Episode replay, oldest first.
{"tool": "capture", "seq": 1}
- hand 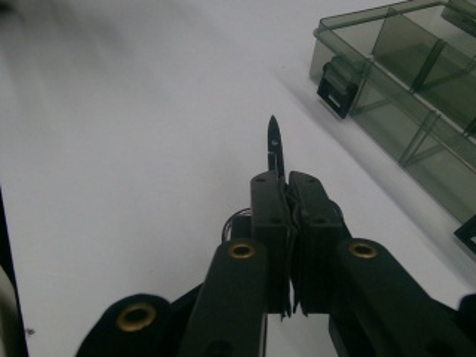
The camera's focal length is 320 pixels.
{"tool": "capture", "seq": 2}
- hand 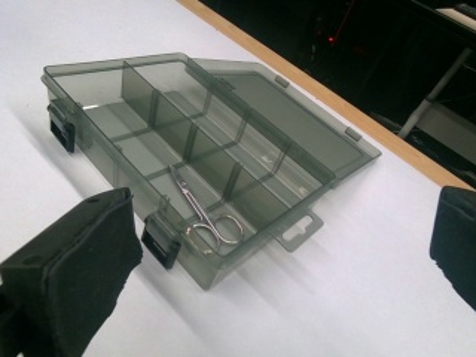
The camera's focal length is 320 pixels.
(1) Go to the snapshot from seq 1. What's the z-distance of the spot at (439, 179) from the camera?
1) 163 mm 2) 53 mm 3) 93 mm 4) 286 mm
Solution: 1)
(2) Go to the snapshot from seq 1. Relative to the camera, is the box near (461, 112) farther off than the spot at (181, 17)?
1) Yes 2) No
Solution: 2)
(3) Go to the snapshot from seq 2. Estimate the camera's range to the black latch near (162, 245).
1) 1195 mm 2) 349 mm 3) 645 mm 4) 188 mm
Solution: 4)
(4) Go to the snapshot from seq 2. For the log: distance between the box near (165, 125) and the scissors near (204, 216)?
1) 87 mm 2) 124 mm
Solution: 1)
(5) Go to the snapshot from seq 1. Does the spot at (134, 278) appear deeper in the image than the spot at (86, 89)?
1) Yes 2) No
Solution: 2)
